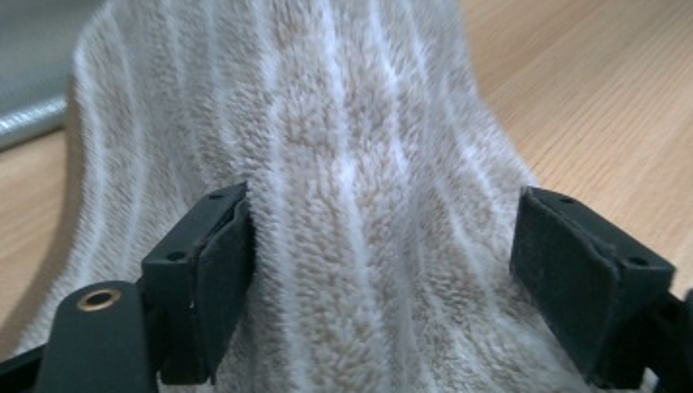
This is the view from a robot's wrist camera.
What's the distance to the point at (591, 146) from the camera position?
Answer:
It's roughly 153 millimetres from the lens.
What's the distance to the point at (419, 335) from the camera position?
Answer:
It's roughly 90 millimetres from the lens.
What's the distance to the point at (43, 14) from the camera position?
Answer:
It's roughly 203 millimetres from the lens.
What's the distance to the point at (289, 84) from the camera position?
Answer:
It's roughly 97 millimetres from the lens.
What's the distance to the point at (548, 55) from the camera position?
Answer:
It's roughly 186 millimetres from the lens.
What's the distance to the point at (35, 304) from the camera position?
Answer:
It's roughly 115 millimetres from the lens.
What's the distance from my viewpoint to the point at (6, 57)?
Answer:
About 183 millimetres.
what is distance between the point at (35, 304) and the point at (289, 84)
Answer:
About 93 millimetres, straight-line.
